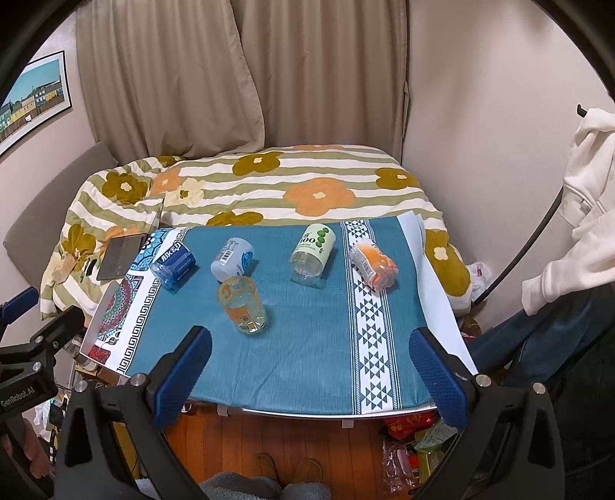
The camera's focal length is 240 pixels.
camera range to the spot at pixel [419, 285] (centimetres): 37.8
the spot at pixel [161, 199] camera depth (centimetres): 103.6
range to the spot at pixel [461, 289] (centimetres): 58.2
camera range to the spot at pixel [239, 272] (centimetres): 41.4
